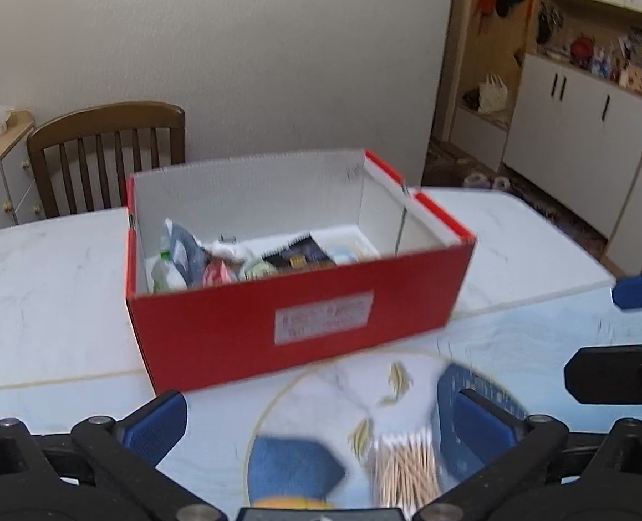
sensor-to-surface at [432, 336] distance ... 15.5 inches
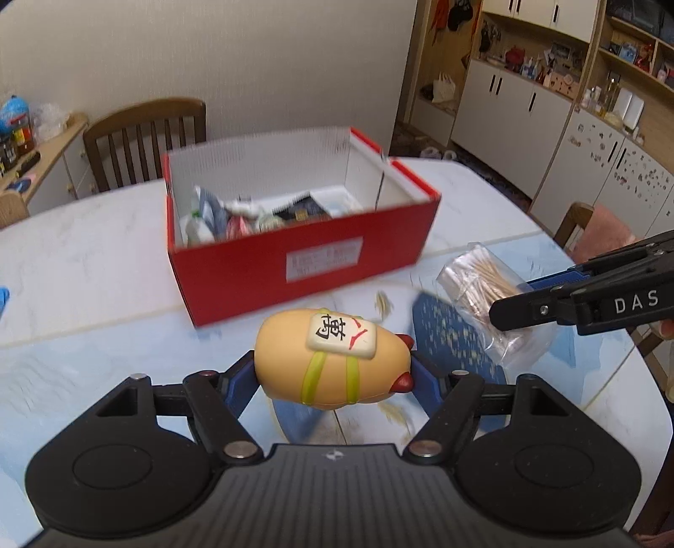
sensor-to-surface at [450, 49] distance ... 89.5 inches
